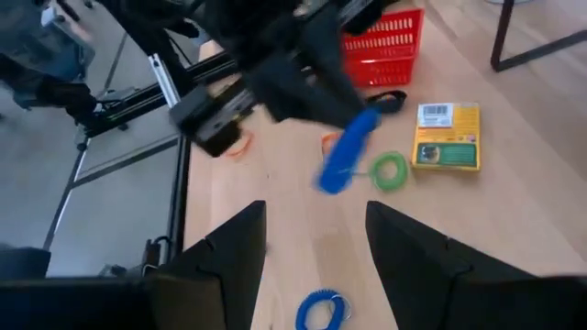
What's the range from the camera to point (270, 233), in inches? roughly 15.2 inches
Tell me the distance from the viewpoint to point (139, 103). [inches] roughly 26.7 inches
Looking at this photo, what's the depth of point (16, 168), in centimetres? roughly 259.5 centimetres
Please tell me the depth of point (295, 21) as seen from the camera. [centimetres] roughly 20.1 centimetres
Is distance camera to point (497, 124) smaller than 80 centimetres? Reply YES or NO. YES
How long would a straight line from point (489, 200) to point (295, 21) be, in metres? roughly 0.269 metres
